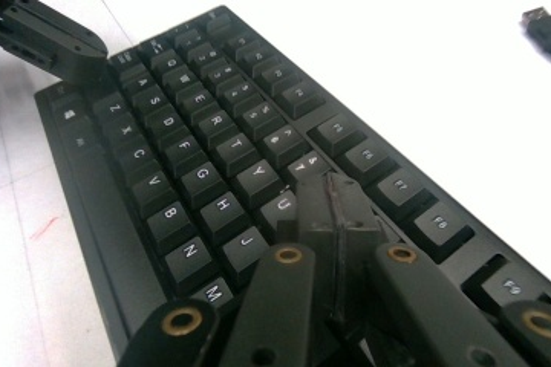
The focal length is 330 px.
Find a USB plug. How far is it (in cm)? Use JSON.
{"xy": [547, 31], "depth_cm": 19.4}
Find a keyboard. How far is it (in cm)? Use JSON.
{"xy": [190, 141], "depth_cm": 14.9}
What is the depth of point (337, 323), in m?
0.082
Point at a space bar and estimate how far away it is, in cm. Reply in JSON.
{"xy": [133, 285], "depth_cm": 11.7}
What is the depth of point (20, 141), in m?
0.187
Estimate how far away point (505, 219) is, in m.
0.138
